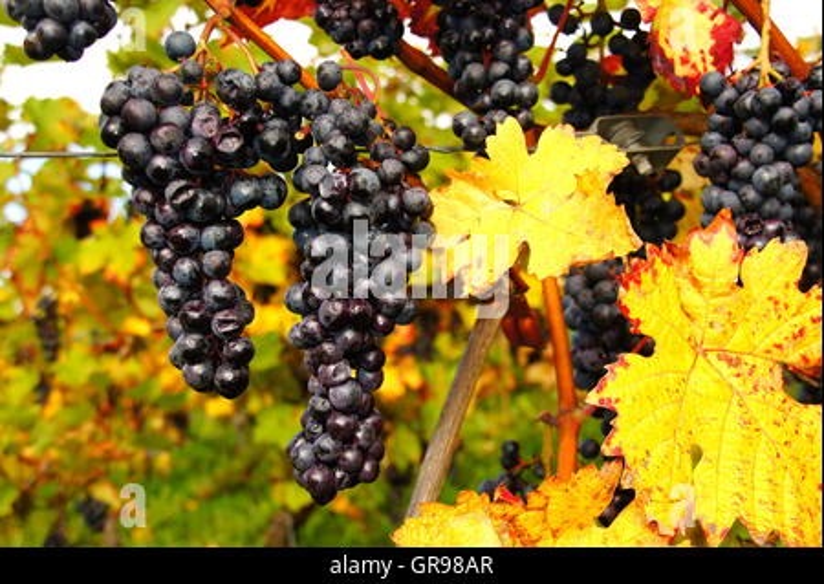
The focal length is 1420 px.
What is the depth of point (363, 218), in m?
0.615
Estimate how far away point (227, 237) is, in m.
0.612
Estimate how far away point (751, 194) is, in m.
0.695
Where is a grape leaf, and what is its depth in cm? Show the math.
Position in the image: (531, 519)
Edges: (392, 537), (638, 511)
Apparent size = √((638 - 392)² + (537 - 511)²) = 247 px
Physical size ≈ 11.6 cm
Distance from the camera = focal length × physical size / apparent size = 1420 × 11.6 / 247 = 66.7 cm
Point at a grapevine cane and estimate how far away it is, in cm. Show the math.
Position in the image: (563, 381)
Edges: (553, 279), (570, 475)
Apparent size = √((570 - 553)² + (475 - 279)²) = 197 px
Physical size ≈ 10.3 cm
Distance from the camera = focal length × physical size / apparent size = 1420 × 10.3 / 197 = 74.2 cm
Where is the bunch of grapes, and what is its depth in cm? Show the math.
Position in the image: (352, 281)
Edges: (330, 500), (337, 72)
Apparent size = √((337 - 330)² + (500 - 72)²) = 428 px
Physical size ≈ 18.7 cm
Distance from the camera = focal length × physical size / apparent size = 1420 × 18.7 / 428 = 62.0 cm
